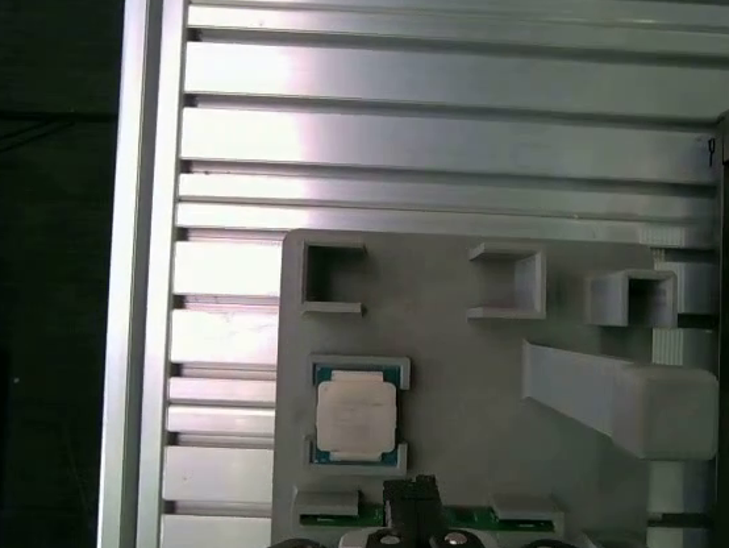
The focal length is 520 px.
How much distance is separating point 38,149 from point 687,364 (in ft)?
4.249

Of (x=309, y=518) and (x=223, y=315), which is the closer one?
(x=309, y=518)

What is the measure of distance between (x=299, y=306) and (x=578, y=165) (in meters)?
0.188

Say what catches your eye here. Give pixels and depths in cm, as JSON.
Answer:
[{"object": "grey tray", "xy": [462, 369], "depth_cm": 29.8}, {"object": "green strip", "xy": [474, 518], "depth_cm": 28.1}, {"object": "cpu", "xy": [357, 415], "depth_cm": 28.1}]

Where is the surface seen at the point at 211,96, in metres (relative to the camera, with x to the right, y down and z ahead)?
(-0.091, -0.105, 0.318)

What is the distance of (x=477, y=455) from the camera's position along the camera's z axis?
294 millimetres

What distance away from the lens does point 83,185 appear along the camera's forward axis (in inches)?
45.95

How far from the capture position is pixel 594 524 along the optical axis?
0.291m

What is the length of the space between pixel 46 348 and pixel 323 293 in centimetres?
109.0

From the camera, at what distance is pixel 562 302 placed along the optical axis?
0.301m

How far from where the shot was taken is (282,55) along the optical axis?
31.8cm

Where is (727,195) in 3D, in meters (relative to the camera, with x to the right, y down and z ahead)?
(0.209, -0.045, 0.294)

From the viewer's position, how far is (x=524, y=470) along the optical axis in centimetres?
29.4

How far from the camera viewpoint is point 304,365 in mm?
297

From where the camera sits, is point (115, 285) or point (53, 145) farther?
point (53, 145)

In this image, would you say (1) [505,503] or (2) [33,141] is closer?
(1) [505,503]

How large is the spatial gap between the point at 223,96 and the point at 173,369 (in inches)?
6.47

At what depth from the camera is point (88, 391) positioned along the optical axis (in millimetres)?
1139
